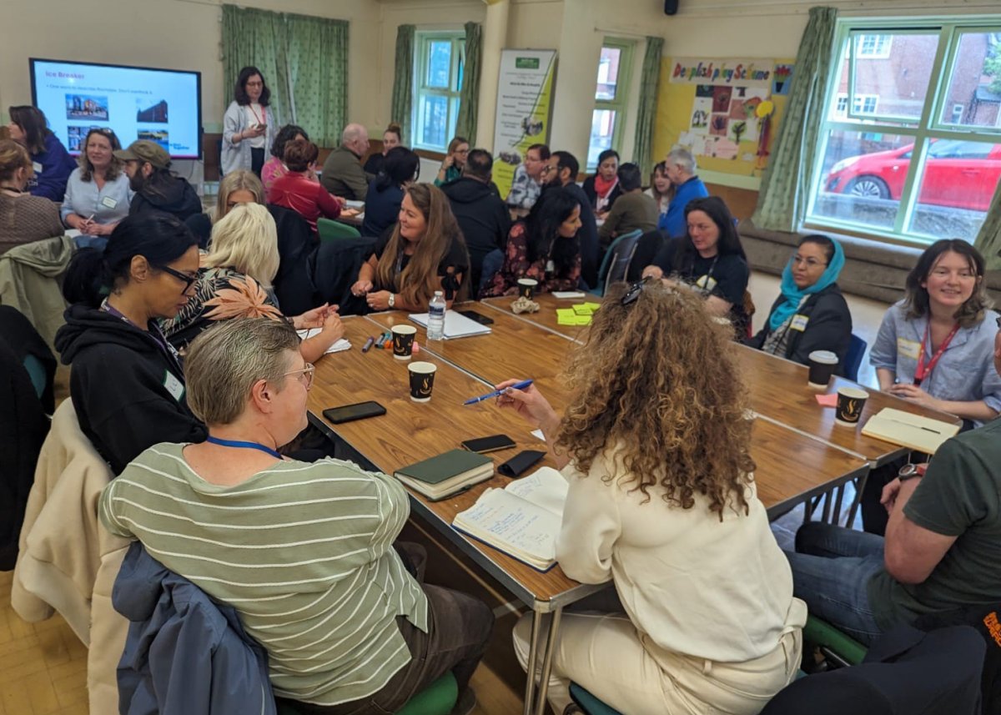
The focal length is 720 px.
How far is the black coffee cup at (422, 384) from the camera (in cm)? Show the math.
Endpoints: (422, 361), (422, 402)
Actual size: about 12.7 cm
Apparent size = 402 - 361 = 41 px
Depth = focal length * actual size / apparent size = 720 * 12.7 / 41 = 223.0 cm
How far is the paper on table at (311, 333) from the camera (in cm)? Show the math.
Endpoints: (297, 330), (348, 350)
Actual size: about 20.1 cm
Apparent size = sqrt((348 - 297)^2 + (350 - 330)^2) = 55 px
Depth = focal length * actual size / apparent size = 720 * 20.1 / 55 = 263.1 cm
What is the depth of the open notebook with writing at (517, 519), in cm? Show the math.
Endpoints: (456, 514), (555, 563)
Actual size: about 25.0 cm
Apparent size = sqrt((555 - 456)^2 + (563 - 514)^2) = 110 px
Depth = focal length * actual size / apparent size = 720 * 25.0 / 110 = 163.6 cm
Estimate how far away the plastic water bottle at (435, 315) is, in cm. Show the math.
Endpoints: (439, 290), (434, 340)
Actual size: about 19.8 cm
Apparent size = sqrt((439 - 434)^2 + (340 - 290)^2) = 50 px
Depth = focal length * actual size / apparent size = 720 * 19.8 / 50 = 285.1 cm
